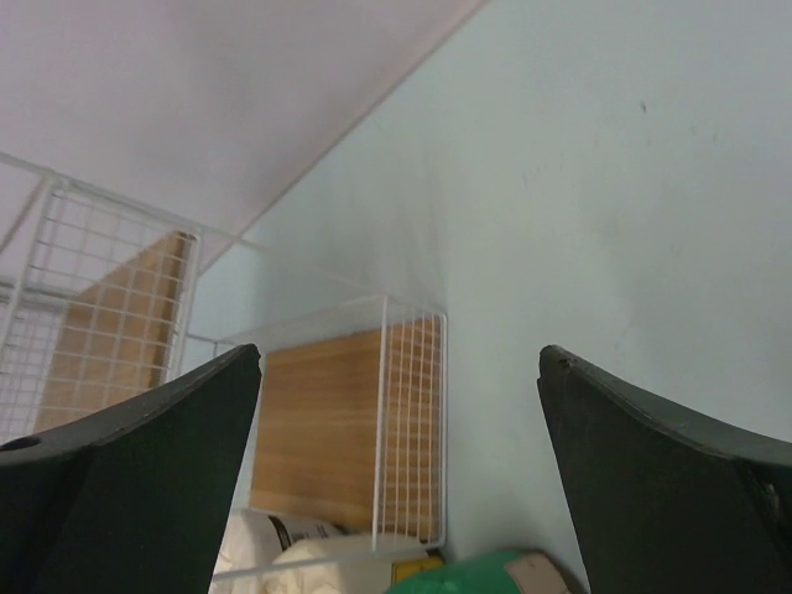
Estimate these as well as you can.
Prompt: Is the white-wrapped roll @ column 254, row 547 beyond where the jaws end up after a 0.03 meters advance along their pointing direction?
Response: No.

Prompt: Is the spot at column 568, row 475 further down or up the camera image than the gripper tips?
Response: Down.

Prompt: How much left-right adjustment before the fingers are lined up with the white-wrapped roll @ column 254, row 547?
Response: Left by 12.4 centimeters.

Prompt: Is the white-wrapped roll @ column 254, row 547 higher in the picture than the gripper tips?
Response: No.

